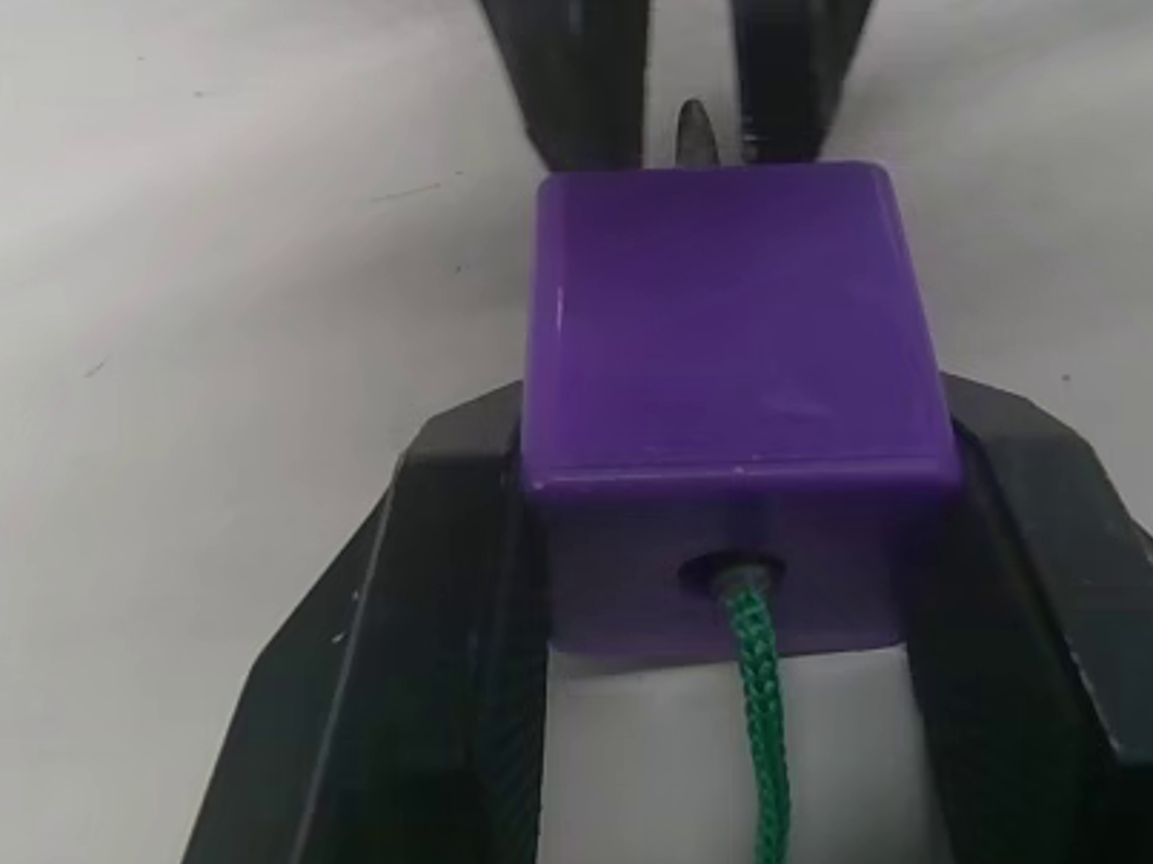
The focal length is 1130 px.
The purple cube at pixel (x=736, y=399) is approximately 1.1 in in width.
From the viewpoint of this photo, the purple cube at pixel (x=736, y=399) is 3.0 in away.
